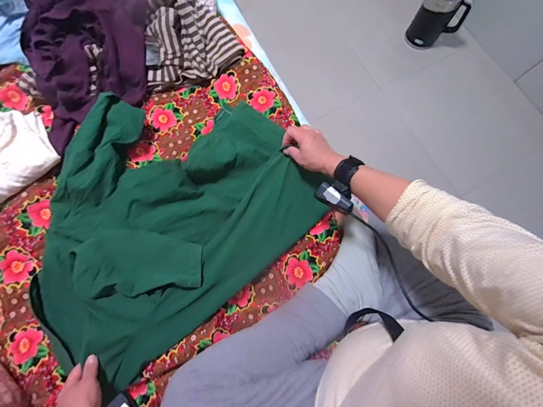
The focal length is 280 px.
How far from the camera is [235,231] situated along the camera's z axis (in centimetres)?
58.6

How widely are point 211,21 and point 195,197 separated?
419mm

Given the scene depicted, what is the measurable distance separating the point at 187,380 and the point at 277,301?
0.215m

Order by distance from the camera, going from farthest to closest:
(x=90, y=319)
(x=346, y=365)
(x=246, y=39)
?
(x=246, y=39) > (x=90, y=319) > (x=346, y=365)

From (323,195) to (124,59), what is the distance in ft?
1.772

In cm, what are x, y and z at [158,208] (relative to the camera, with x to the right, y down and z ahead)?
(-22.7, 0.9, 56.1)

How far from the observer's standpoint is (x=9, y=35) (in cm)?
60.0

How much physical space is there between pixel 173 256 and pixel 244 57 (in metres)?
0.477

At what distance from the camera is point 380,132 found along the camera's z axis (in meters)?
1.488

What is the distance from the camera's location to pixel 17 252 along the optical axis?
535 millimetres

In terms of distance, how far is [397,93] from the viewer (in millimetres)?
1244

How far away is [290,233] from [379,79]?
3.315 ft

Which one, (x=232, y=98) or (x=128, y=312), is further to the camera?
(x=232, y=98)

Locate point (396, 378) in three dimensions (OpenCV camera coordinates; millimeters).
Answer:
(130, 181, 288)

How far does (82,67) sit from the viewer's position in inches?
22.90

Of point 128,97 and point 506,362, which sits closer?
point 506,362

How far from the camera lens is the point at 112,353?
1.585 feet

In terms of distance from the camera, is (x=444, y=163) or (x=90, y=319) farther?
(x=444, y=163)

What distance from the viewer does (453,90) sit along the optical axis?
3.913ft

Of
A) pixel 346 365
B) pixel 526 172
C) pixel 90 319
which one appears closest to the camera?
pixel 346 365

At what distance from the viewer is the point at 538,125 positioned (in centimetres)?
112.9

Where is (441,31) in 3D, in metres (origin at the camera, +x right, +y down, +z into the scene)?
(0.728, -0.735, 1.191)

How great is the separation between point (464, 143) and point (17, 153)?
1.551 metres
